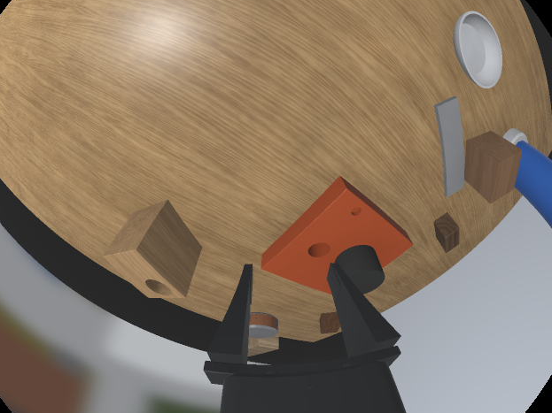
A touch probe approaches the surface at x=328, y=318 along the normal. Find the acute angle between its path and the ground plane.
Around 0°
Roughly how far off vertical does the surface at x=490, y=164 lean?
Around 0°
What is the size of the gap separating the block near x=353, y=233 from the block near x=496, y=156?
Around 4.4 inches
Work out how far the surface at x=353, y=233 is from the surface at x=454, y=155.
Around 6.0 inches
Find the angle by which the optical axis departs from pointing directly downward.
Around 37°
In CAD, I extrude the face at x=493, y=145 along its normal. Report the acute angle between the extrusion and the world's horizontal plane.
Around 0°
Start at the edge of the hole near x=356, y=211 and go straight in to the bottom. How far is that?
Around 0.2 inches
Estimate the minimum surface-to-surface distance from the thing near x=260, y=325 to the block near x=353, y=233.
Around 6.1 inches
